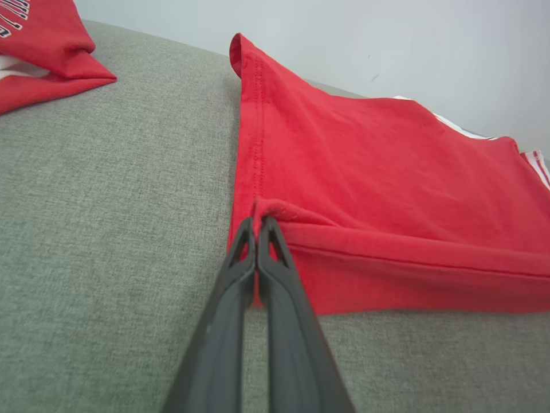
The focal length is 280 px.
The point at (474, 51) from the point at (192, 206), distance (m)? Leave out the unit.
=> 0.678
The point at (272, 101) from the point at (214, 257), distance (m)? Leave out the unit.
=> 0.149
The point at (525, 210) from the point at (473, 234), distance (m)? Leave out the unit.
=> 0.102
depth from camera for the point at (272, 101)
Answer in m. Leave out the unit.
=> 0.232
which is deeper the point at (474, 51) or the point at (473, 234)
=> point at (474, 51)
